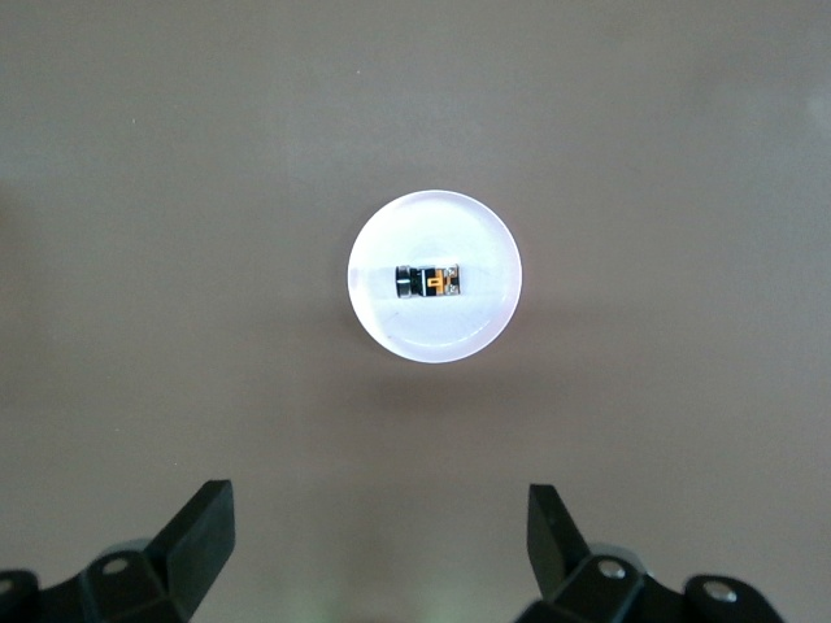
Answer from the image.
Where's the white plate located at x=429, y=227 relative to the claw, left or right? Right.
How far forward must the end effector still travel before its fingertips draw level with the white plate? 388 mm.
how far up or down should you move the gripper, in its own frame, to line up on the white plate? Up by 107 mm.
